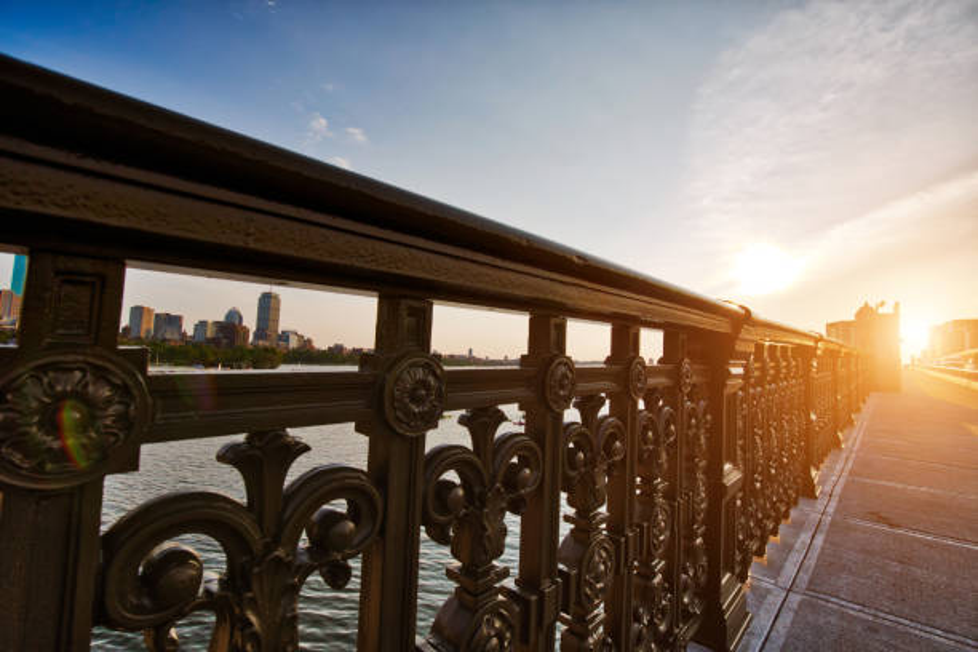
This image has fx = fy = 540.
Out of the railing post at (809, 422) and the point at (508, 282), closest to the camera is the point at (508, 282).
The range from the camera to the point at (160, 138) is 837 millimeters.
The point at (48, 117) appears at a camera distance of 791 millimeters.
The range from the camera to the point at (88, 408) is 845 millimeters.
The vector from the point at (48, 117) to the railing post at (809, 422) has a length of 4344 millimeters.
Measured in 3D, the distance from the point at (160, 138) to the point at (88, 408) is 435 millimeters.
